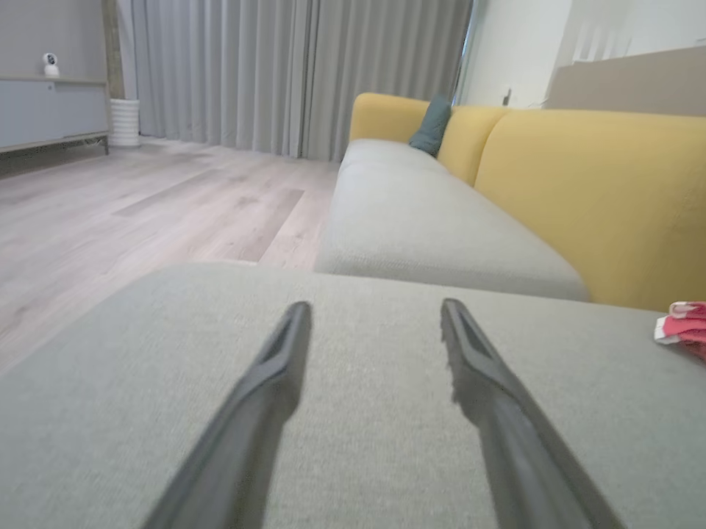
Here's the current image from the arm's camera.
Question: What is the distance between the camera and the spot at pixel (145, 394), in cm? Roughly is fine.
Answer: 28 cm

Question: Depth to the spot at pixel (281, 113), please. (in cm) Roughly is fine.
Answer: 362 cm

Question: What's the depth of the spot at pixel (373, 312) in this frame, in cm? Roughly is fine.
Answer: 41 cm

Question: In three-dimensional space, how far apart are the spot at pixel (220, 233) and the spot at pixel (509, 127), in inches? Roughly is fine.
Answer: 50 in

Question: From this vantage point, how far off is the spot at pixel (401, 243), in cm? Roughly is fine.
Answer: 72 cm

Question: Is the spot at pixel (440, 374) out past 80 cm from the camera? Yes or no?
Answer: No

